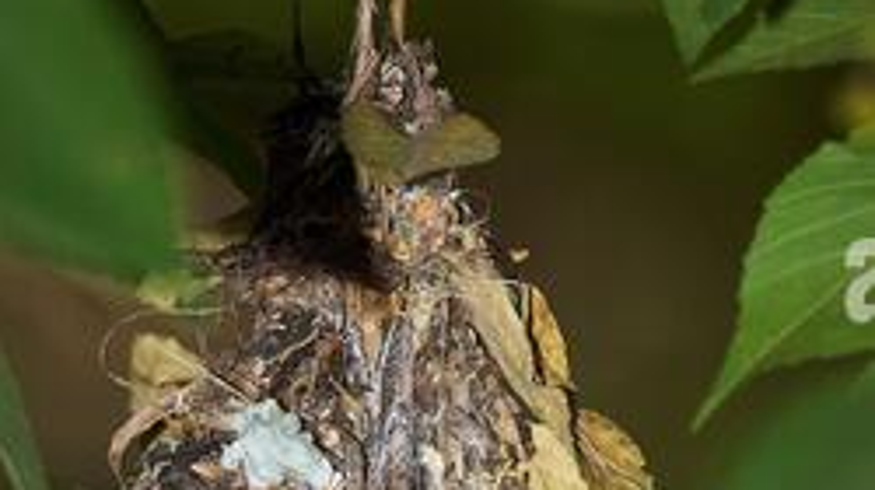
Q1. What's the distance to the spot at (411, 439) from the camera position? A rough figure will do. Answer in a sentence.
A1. The camera is separated from the spot at (411, 439) by 60 centimeters.

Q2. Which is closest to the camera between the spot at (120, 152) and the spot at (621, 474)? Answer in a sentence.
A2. Of the spot at (120, 152) and the spot at (621, 474), the shallower in depth is the spot at (120, 152).

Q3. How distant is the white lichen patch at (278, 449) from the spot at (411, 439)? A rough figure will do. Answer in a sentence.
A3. The distance from the spot at (411, 439) to the white lichen patch at (278, 449) is 2 centimeters.

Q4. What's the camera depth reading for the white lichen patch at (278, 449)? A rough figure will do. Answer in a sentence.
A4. Measured from the camera, the white lichen patch at (278, 449) is 60 centimeters away.

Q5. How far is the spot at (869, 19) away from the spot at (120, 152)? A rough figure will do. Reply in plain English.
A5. Straight-line distance, the spot at (869, 19) to the spot at (120, 152): 28 centimeters.

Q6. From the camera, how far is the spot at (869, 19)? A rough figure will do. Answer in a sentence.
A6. The camera is separated from the spot at (869, 19) by 58 centimeters.

